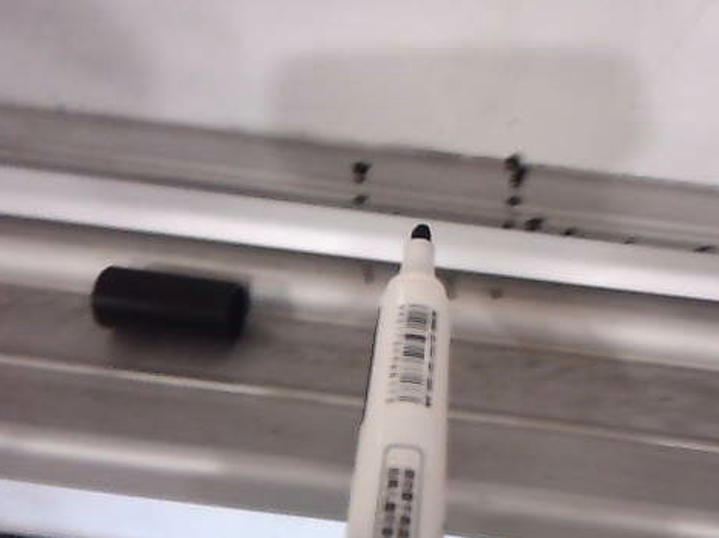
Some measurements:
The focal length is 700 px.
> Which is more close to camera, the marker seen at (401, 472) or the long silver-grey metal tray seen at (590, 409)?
The marker.
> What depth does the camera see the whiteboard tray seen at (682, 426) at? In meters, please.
About 0.159 m.
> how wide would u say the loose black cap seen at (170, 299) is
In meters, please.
About 0.015 m.
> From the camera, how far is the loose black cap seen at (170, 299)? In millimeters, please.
About 164 mm.
